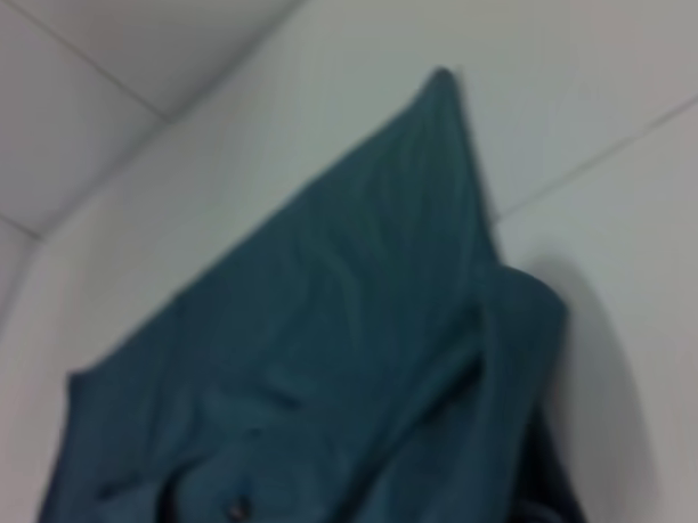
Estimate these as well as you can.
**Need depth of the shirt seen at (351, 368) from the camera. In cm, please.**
44.7 cm

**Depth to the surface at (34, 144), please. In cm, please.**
111.3 cm

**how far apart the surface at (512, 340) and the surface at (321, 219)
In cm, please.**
28.0 cm

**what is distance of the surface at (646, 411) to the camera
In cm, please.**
29.4 cm

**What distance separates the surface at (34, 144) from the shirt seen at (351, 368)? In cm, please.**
87.0 cm

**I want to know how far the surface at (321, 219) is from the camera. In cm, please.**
58.3 cm

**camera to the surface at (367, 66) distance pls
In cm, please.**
68.1 cm

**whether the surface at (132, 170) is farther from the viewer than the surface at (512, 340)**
Yes

